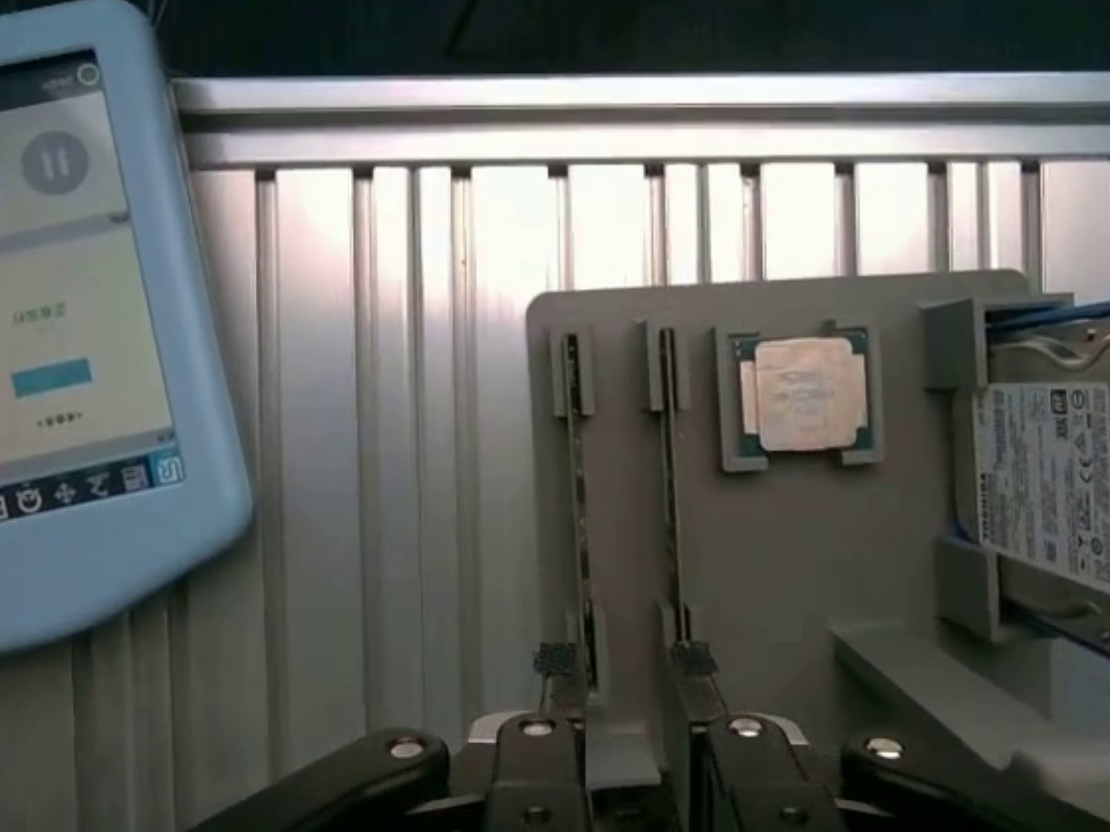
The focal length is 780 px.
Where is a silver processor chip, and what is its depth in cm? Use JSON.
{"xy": [803, 394], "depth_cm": 30.3}
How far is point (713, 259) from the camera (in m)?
0.323
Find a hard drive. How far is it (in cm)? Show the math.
Pixel: (1087, 485)
Endpoints: (1085, 322), (1085, 642)
Size in the image = 642 - 322 = 320 px
True size ~ 10.0 cm
Depth = focal length * true size / size in the image = 780 * 10.0 / 320 = 24.4 cm
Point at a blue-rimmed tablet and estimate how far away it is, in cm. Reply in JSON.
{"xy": [46, 308], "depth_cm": 28.6}
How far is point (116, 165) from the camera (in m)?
0.286
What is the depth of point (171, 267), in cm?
28.5
